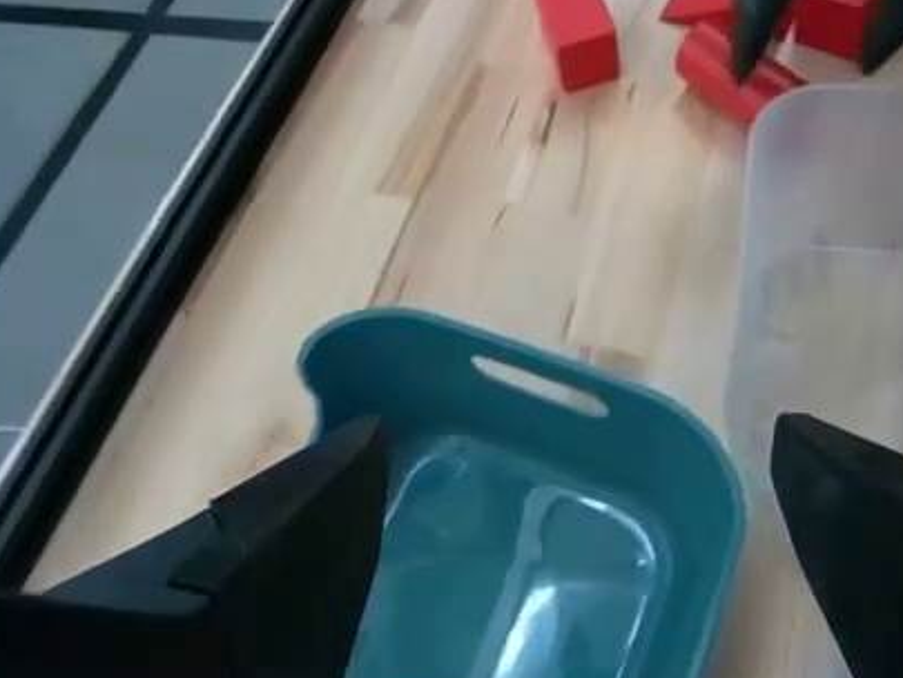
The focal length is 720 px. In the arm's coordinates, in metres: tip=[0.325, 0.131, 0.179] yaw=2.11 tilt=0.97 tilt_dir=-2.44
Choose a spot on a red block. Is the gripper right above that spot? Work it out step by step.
Red block: pixel (578, 27)
Going straight down, the gripper lands at: (655, 645)
Error right in the image ≈ -0.004 m
Error up in the image ≈ 0.267 m
Image right, in the arm's axes = (cos(yaw), sin(yaw)) = (cos(2.11), sin(2.11)) = (-0.513, 0.858)
Image up, in the arm's axes = (-sin(yaw), cos(yaw)) = (-0.858, -0.513)
Move = error right × image right + error up × image up = -0.004 × (-0.513, 0.858) + 0.267 × (-0.858, -0.513) = (-0.227, -0.140) m
Goal = tip + move = (0.325, 0.131) + (-0.227, -0.140) = (0.098, -0.009) m
Distance to move = √((-0.227)² + (-0.140)²) = 0.267 m
Lined up (within 0.02 m)? 0.267 ≥ 0.02, so no
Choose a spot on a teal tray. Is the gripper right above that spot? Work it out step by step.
Teal tray: pixel (562, 534)
Going straight down, the gripper lands at: (655, 645)
Error right in the image ≈ -0.029 m
Error up in the image ≈ 0.039 m
Image right, in the arm's axes = (cos(yaw), sin(yaw)) = (cos(2.11), sin(2.11)) = (-0.513, 0.858)
Image up, in the arm's axes = (-sin(yaw), cos(yaw)) = (-0.858, -0.513)
Move = error right × image right + error up × image up = -0.029 × (-0.513, 0.858) + 0.039 × (-0.858, -0.513) = (-0.019, -0.045) m
Goal = tip + move = (0.325, 0.131) + (-0.019, -0.045) = (0.306, 0.086) m
Distance to move = √((-0.019)² + (-0.045)²) = 0.049 m
Lined up (within 0.02 m)? 0.049 ≥ 0.02, so no
